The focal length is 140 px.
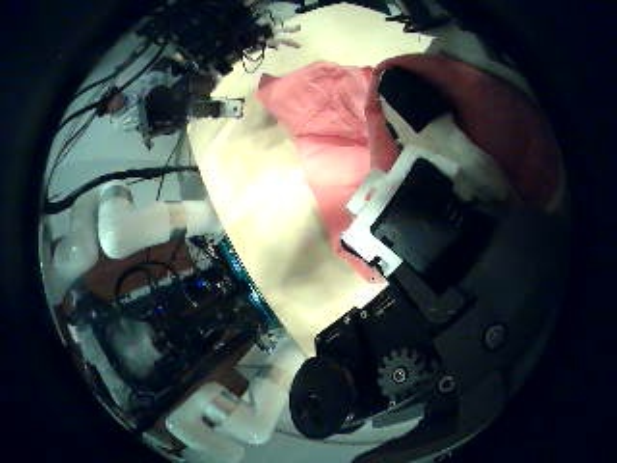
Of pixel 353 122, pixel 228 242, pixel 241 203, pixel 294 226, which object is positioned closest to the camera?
pixel 353 122

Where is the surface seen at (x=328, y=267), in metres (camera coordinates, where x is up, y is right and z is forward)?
(-0.070, 0.045, 0.250)

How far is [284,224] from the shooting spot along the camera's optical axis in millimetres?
269

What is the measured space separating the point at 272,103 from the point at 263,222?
241mm

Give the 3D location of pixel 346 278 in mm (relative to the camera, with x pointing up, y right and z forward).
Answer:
(-90, 75, 241)

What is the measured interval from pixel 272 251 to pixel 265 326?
0.300 meters

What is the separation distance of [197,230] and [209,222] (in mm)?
37

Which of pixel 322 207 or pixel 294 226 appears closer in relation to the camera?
pixel 322 207

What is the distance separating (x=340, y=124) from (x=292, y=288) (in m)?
0.313

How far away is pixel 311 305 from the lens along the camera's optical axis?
27.6cm

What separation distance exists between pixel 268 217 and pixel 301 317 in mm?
229

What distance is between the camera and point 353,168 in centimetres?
19.7

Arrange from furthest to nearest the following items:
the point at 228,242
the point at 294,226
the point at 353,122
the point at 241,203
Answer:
the point at 228,242 > the point at 241,203 > the point at 294,226 > the point at 353,122

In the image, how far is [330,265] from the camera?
0.248 metres

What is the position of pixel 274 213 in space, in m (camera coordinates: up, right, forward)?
(0.027, -0.055, 0.273)

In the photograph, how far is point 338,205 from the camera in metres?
0.219

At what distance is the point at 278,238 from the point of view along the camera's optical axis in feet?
0.912

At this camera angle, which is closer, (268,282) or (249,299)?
(268,282)

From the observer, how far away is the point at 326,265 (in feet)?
0.823

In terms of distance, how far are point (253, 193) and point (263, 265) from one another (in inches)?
6.01

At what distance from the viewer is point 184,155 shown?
149.1cm

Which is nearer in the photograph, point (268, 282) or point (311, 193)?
point (311, 193)

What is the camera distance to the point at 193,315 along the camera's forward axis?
270 mm
